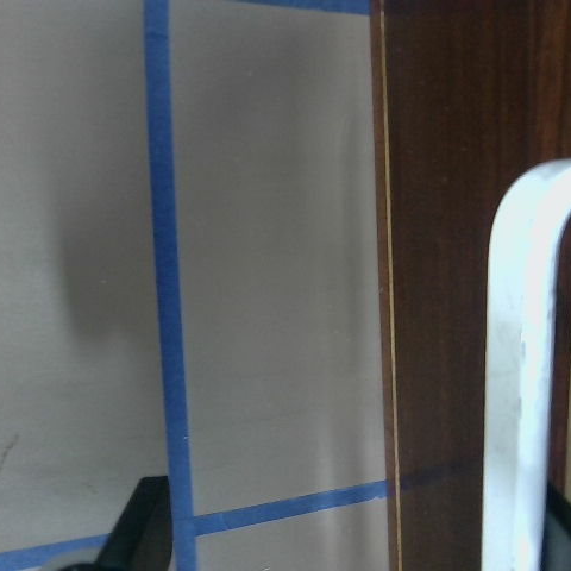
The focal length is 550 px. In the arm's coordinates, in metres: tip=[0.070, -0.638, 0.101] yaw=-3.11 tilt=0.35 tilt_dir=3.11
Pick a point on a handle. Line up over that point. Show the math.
Handle: pixel (522, 358)
Going straight down, the gripper lands at: (242, 381)
Gap right in the picture ≈ 0.026 m
Gap up in the picture ≈ 0.045 m
Picture right, in the arm's axes = (cos(yaw), sin(yaw)) = (cos(-3.11), sin(-3.11)) = (-1.000, -0.032)
Picture up, in the arm's axes = (-sin(yaw), cos(yaw)) = (0.032, -1.000)
Move = gap right × picture right + gap up × picture up = 0.026 × (-1.000, -0.032) + 0.045 × (0.032, -1.000) = (-0.025, -0.046) m
New position = tip + move = (0.070, -0.638) + (-0.025, -0.046) = (0.045, -0.684) m
Length of the move = √((-0.025)² + (-0.046)²) = 0.052 m
Lined up before the move (within 0.02 m)? 0.052 ≥ 0.02, so no
